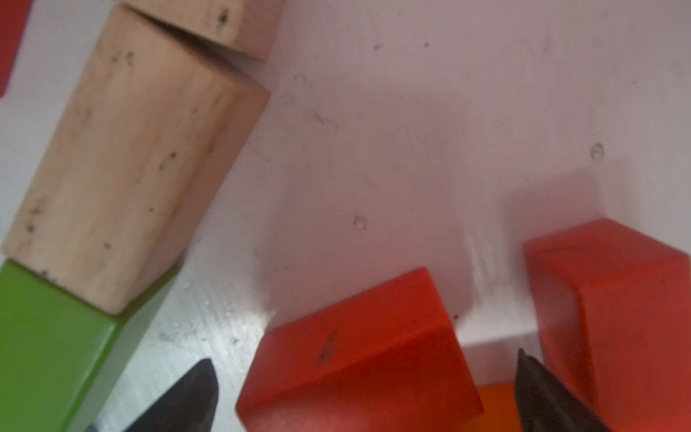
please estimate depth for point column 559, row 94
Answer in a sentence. Point column 559, row 94 sits about 3.9 in away.
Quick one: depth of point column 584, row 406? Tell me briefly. Estimated at 3.1 in.
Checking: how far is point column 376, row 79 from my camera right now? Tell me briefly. 3.9 in or so.
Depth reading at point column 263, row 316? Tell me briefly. Roughly 5.0 in.
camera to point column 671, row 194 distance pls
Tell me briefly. 4.2 in.
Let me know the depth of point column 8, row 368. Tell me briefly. Depth: 4.0 in.
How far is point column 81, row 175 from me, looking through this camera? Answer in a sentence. It's 3.3 in away.
